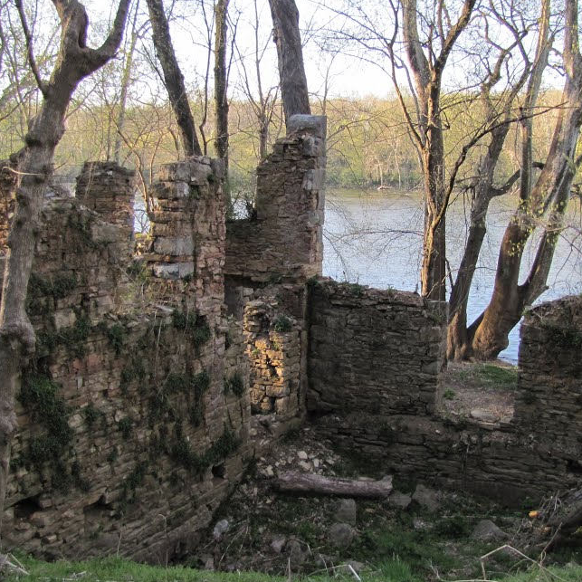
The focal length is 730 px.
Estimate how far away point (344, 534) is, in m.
8.500
